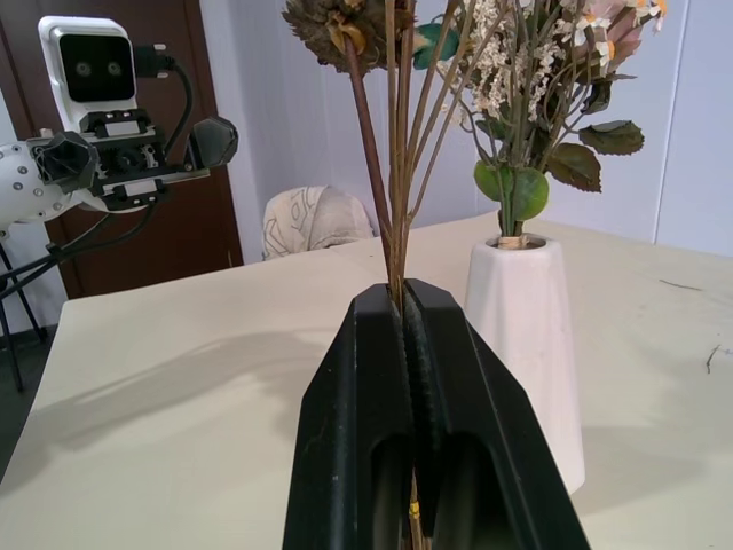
* **the point at (172, 360) camera depth:** 17.6 inches
* **farther from viewpoint the point at (680, 107) vs the point at (55, 144):** The point at (680, 107)
* **the point at (101, 461) observed depth:** 12.4 inches
